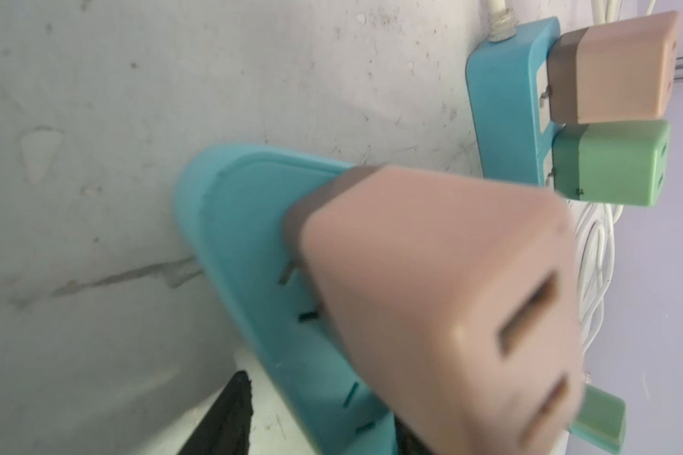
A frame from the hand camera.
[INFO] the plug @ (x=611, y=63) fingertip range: 19 cm
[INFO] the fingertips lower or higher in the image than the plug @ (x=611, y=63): lower
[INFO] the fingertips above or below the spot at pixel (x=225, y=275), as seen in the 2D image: below
